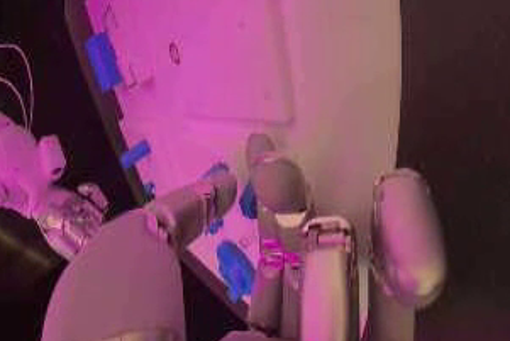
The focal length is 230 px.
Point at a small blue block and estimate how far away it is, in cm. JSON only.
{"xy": [100, 50], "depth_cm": 22.4}
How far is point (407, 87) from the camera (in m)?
0.067
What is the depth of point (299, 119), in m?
0.106
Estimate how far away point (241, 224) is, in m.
0.205
